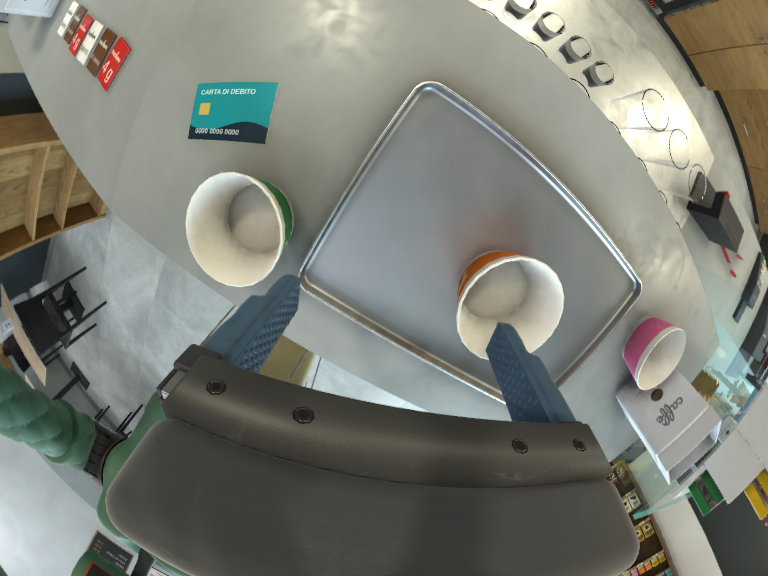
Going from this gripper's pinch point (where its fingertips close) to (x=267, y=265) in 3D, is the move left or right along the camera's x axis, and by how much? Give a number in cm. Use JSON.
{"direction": "left", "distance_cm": 9.8}

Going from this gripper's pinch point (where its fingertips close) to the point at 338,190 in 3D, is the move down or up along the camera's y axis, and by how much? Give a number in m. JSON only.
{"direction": "up", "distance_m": 0.092}

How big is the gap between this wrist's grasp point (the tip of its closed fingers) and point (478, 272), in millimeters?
72

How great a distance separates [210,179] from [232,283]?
0.08 meters

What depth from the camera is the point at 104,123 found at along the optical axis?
0.19 metres

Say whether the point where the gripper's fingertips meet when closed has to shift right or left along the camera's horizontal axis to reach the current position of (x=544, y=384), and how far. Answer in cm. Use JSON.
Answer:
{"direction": "right", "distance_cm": 5.8}

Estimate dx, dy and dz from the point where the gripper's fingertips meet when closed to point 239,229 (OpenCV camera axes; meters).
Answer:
(-0.136, -0.067, 0.081)

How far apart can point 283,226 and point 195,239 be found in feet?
0.27

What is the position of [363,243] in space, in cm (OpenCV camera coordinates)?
(-1.7, -3.6, 23.3)

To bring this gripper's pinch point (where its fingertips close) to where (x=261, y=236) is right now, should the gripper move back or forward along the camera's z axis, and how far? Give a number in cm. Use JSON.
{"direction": "forward", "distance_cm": 8.3}

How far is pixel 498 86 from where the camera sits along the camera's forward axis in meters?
0.18

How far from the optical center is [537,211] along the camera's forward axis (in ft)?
0.70

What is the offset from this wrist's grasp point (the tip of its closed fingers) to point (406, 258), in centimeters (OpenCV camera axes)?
(1.1, -3.9, 8.5)

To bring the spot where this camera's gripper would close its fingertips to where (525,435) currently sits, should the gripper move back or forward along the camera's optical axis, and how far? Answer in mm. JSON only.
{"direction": "back", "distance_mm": 91}

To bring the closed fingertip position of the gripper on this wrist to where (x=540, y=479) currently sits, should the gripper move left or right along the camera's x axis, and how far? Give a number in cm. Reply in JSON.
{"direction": "right", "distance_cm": 2.7}

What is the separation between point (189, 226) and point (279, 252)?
82 mm

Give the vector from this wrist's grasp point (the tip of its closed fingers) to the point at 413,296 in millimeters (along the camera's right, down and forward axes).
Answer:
(18, -8, 98)

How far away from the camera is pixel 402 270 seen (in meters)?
0.24

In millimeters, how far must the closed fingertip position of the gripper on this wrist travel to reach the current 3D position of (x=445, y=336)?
127

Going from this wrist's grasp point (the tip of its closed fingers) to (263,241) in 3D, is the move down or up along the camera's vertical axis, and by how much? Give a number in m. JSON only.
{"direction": "up", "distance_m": 0.056}
